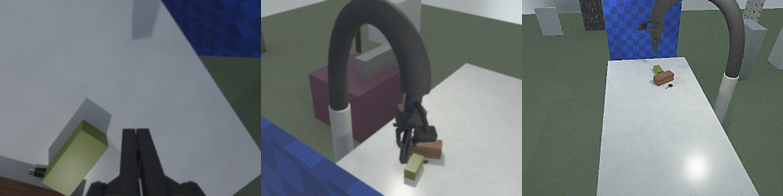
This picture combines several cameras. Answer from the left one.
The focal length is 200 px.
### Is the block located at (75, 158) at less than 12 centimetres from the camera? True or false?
false

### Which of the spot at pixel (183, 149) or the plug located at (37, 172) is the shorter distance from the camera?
Between the spot at pixel (183, 149) and the plug located at (37, 172), the one that comes first in depth is the plug located at (37, 172).

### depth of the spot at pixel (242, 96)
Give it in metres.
In this image, the depth of the spot at pixel (242, 96) is roughly 1.317 metres.

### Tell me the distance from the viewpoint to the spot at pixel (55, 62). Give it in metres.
The spot at pixel (55, 62) has a depth from the camera of 0.234 metres.

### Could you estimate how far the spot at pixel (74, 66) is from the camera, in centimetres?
The spot at pixel (74, 66) appears at a camera distance of 23.9 centimetres.

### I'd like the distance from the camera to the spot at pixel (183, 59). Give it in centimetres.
In camera coordinates, the spot at pixel (183, 59) has a depth of 26.2 centimetres.

